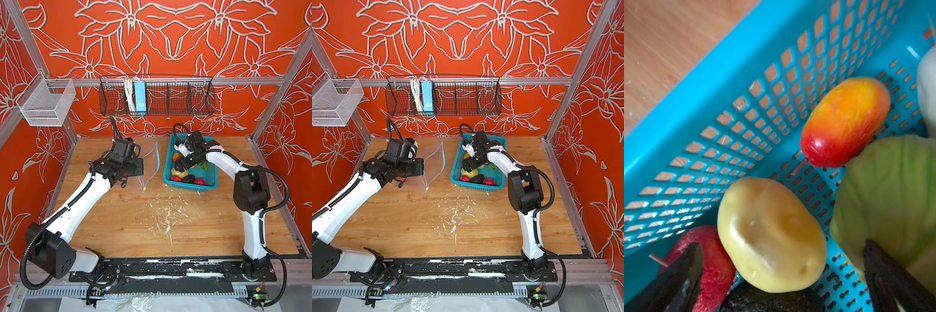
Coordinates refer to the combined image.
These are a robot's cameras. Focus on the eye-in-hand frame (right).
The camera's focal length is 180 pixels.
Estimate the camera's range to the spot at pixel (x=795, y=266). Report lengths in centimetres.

The camera is separated from the spot at pixel (x=795, y=266) by 12.0 centimetres.

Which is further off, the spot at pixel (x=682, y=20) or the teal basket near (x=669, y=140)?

Depth comparison of the spot at pixel (x=682, y=20) and the teal basket near (x=669, y=140): the farther is the spot at pixel (x=682, y=20).

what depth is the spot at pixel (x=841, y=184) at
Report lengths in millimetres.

In camera coordinates, the spot at pixel (x=841, y=184) has a depth of 120 millimetres.

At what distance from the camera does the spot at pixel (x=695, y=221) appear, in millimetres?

From where the picture was taken, the spot at pixel (x=695, y=221) is about 166 millimetres away.

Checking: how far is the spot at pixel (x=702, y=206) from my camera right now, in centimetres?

In this image, the depth of the spot at pixel (x=702, y=206) is roughly 15.2 centimetres.

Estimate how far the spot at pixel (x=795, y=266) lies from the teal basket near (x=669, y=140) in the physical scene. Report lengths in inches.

The direct distance between the teal basket near (x=669, y=140) and the spot at pixel (x=795, y=266) works out to 4.1 inches.

